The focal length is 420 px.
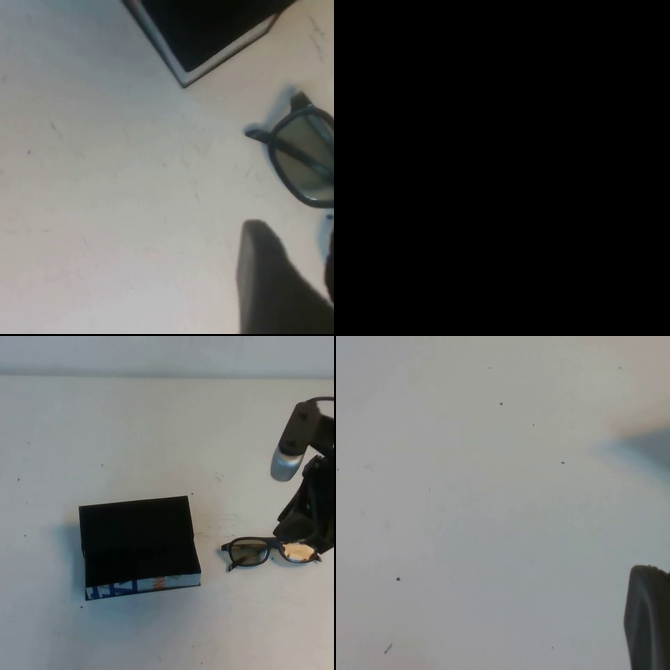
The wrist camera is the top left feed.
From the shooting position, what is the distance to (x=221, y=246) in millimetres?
281

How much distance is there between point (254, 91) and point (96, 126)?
0.355 ft

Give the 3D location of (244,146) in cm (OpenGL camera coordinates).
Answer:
(5.2, 1.4, -28.4)

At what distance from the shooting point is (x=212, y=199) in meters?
0.283

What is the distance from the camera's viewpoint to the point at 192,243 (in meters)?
0.281

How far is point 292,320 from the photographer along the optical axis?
76 mm

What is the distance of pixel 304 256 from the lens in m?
0.281

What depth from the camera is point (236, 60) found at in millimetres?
287

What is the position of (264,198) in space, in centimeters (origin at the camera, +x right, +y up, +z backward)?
(6.4, -2.1, -28.3)

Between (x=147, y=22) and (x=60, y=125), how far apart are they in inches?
3.44

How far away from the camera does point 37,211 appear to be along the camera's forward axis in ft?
0.926

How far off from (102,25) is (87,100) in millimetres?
51

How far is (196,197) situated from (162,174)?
27mm

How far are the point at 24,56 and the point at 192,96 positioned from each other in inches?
4.64

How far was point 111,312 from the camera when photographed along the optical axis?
0.280 meters

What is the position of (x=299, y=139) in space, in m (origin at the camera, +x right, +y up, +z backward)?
(0.086, 0.018, -0.283)

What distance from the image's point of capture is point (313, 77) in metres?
0.287

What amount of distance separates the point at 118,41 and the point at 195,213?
0.417ft
